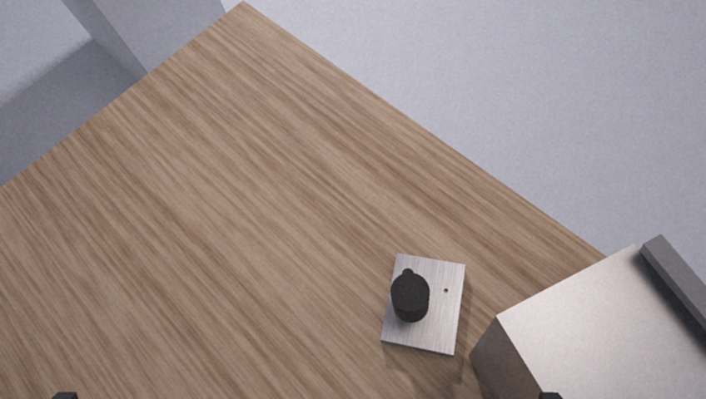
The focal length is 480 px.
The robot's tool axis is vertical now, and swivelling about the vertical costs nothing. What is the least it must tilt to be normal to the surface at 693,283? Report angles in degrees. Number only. 19
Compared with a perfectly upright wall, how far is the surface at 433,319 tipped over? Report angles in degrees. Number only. 90
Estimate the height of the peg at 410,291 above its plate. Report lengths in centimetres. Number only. 5.3
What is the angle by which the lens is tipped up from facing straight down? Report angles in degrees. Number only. 27
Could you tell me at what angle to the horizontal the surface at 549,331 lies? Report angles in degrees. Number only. 0
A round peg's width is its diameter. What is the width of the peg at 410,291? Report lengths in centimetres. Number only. 3.6
